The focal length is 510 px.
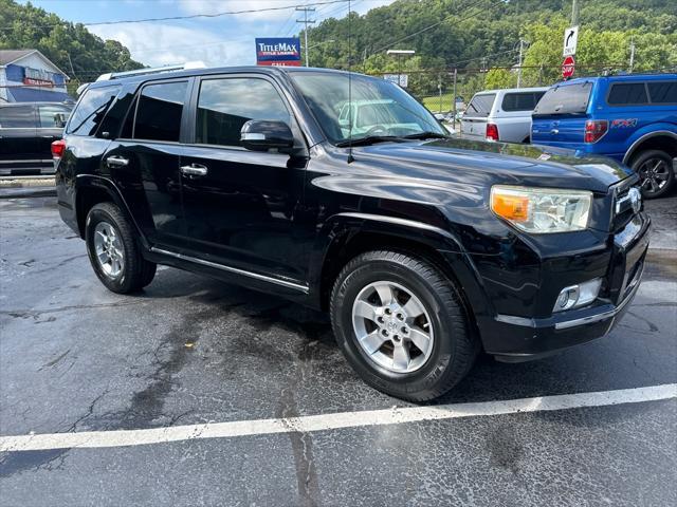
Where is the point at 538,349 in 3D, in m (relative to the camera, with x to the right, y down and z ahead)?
(0.96, 0.46, 2.46)

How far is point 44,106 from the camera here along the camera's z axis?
12.0 m

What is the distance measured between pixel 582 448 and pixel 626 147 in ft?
23.4

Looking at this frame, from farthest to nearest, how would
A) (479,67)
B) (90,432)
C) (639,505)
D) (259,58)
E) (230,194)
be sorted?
(259,58) → (479,67) → (230,194) → (90,432) → (639,505)

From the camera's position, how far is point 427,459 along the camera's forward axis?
2443 millimetres

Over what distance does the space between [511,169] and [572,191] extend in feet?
0.99

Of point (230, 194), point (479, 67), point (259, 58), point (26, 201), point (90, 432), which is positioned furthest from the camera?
point (259, 58)

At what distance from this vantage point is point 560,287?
2.39m

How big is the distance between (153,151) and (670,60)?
73907 mm

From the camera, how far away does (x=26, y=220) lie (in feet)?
27.9

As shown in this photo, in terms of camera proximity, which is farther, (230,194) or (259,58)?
(259,58)

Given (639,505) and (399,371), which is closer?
(639,505)

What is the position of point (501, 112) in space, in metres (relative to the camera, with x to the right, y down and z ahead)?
(3.79, -3.28, 11.89)

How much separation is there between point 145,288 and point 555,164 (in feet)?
12.5

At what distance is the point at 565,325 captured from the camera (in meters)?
2.44

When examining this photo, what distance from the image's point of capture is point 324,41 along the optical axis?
7.66 metres

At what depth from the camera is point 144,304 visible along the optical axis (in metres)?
4.50

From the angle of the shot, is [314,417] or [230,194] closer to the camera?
[314,417]

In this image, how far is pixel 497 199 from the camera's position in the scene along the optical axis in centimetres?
242

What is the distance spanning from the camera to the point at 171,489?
2.26m

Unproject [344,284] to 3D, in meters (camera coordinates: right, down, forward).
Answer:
(0.03, 0.18, 2.93)

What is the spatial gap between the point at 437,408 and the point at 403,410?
0.63 feet

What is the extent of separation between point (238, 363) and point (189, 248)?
100cm
